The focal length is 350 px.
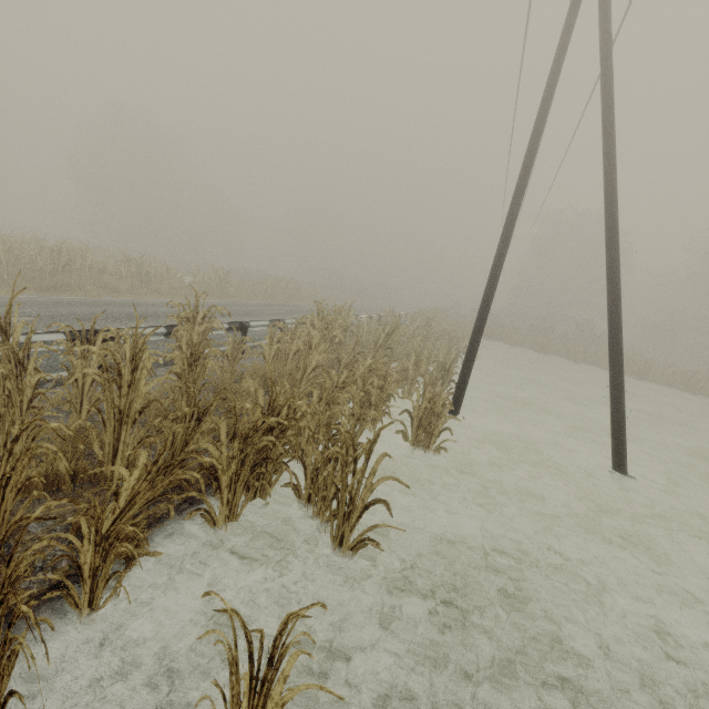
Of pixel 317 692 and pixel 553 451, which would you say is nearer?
pixel 317 692

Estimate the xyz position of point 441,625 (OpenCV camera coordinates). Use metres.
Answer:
(0.92, 2.85, 3.73)

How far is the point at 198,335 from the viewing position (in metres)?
6.69

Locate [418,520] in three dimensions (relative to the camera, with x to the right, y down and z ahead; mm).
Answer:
(966, 2511, 5375)

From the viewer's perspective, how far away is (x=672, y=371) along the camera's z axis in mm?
25031

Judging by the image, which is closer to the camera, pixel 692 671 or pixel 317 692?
pixel 317 692

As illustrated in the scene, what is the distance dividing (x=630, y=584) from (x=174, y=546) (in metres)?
6.07

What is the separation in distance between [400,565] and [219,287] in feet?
72.9

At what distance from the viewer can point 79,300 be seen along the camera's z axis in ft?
39.9

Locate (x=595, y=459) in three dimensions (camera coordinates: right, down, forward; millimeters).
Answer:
(6627, 2879, 9750)

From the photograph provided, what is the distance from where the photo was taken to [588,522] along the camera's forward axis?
6.40 meters

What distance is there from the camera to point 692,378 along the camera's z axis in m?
24.4

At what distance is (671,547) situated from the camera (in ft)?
20.2

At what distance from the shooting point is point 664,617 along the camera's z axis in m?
4.52

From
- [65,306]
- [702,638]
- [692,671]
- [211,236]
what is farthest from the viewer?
[211,236]

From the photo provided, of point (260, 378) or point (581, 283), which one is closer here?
point (260, 378)

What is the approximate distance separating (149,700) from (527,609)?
154 inches

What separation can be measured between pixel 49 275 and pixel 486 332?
31.5 meters

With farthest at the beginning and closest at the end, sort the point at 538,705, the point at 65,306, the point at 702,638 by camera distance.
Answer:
the point at 65,306 > the point at 702,638 > the point at 538,705

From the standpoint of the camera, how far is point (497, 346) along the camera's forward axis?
107ft

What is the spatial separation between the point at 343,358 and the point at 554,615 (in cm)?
602

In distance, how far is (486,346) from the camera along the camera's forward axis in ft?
105
